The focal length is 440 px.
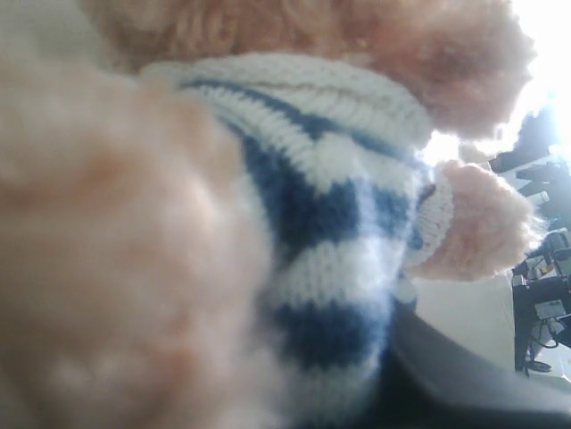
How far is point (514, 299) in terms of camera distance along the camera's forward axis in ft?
3.66

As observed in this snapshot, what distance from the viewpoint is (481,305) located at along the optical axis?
68.5cm

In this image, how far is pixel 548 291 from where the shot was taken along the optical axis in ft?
3.73

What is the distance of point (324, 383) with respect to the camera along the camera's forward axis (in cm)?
7.0

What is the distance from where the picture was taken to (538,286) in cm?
115.6

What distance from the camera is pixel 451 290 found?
0.55 meters

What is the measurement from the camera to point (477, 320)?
61.9 centimetres

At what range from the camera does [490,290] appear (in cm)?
80.0

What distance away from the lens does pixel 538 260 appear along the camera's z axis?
5.407 ft
